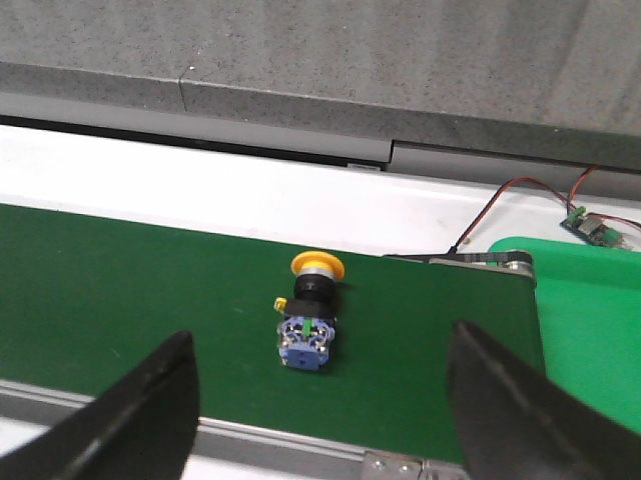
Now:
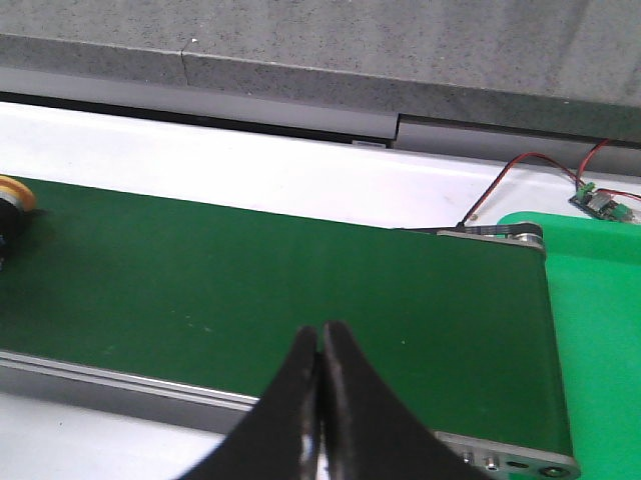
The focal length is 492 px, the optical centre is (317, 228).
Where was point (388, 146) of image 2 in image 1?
[382, 169]
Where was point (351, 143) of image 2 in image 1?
[346, 166]
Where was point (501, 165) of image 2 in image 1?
[493, 188]
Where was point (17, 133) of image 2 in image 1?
[17, 157]
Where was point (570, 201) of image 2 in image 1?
[561, 225]
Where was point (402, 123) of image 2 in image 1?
[396, 148]
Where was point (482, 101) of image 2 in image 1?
[473, 128]
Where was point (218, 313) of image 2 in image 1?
[214, 343]
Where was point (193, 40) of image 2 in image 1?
[191, 68]
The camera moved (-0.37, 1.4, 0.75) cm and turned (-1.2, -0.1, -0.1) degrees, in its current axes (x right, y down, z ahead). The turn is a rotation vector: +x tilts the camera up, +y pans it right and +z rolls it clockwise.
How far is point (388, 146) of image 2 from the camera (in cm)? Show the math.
Same point in image 1: (382, 169)
Lens distortion: small
Without the rotation = (382, 169) rotated by (1.2, 0.1, 0.1) degrees = (383, 159)
Disparity in y = 159 - 146 = 13 px
Pixels from centre = 159 - 228 = -69 px
Depth = (focal length · move down - pixels from centre · move ahead) / disparity = (492 · 1.4 - (-69) · 0.75) / 13 = (688.8 - (-51.75)) / 13 = 740.55 / 13 = 57.0 cm
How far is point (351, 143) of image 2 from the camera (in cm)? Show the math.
Same point in image 1: (346, 166)
Lens distortion: small
Without the rotation = (346, 166) rotated by (1.2, 0.1, 0.1) degrees = (347, 156)
Disparity in y = 156 - 143 = 13 px
Pixels from centre = 156 - 228 = -72 px
Depth = (focal length · move down - pixels from centre · move ahead) / disparity = (492 · 1.4 - (-72) · 0.75) / 13 = (688.8 - (-54)) / 13 = 742.8 / 13 = 57.1 cm
